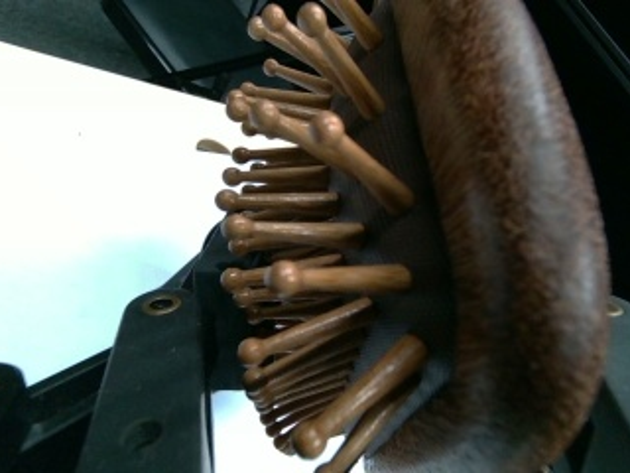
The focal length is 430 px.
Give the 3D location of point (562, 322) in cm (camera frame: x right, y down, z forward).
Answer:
(2.8, 1.0, 4.6)

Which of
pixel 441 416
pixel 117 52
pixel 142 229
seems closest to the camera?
pixel 441 416

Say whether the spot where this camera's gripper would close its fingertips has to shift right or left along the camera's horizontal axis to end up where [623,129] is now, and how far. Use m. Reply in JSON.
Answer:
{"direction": "right", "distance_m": 0.698}

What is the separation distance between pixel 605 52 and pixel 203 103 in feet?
3.162

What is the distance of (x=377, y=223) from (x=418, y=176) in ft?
0.042

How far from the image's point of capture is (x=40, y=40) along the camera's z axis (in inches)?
46.85

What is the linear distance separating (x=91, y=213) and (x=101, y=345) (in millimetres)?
96

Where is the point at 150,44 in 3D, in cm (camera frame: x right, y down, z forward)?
(-31.0, -36.3, 81.6)

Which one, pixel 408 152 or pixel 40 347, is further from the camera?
pixel 40 347

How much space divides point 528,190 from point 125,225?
31.6 cm

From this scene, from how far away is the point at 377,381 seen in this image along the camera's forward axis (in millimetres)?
64

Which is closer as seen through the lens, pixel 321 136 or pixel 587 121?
pixel 321 136

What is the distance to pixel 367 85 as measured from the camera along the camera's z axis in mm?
78

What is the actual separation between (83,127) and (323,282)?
34.5cm

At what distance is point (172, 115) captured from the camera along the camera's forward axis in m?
0.435

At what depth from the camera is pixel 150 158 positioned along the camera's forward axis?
1.207 ft

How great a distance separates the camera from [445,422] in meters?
0.059

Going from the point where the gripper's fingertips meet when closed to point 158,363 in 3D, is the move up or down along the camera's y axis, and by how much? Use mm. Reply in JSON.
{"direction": "down", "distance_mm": 18}

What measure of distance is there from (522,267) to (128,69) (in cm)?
154.1

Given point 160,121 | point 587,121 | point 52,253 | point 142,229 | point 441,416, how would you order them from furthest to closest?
point 587,121, point 160,121, point 142,229, point 52,253, point 441,416

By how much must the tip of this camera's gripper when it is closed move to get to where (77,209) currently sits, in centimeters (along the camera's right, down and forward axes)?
(-17.7, -2.0, 18.9)

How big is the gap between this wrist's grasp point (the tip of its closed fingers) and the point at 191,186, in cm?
30.3

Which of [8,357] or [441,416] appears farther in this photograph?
[8,357]

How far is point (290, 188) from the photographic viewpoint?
0.313 ft

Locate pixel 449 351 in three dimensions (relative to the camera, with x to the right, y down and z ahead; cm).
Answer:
(1.9, 1.7, 6.1)

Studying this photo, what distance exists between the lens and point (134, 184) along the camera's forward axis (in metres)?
0.343

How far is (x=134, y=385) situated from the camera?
0.063m
